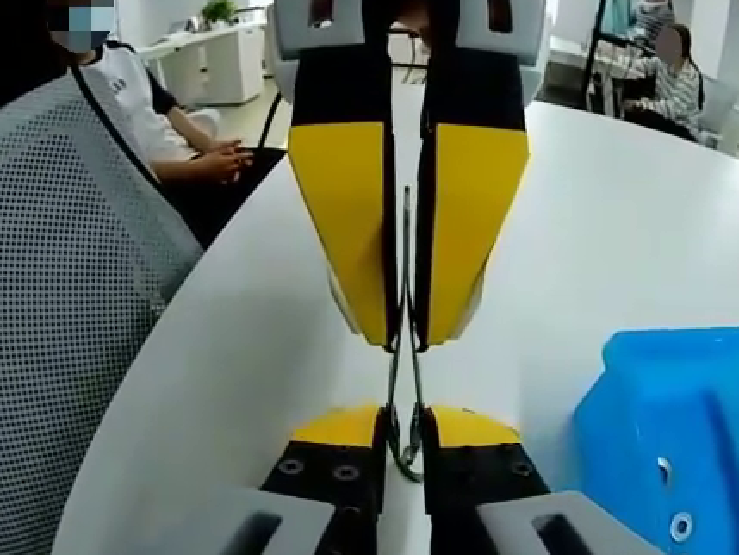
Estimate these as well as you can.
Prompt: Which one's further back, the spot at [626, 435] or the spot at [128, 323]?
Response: The spot at [128, 323].

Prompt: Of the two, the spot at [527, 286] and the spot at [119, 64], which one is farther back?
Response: The spot at [119, 64].

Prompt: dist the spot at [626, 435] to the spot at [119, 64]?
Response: 1.032 m.

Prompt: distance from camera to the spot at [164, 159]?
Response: 0.699 m.

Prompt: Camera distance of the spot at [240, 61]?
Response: 2.647 m.

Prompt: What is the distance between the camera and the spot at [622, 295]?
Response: 0.204 m.

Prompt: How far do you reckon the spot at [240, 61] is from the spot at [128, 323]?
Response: 3.257 m.

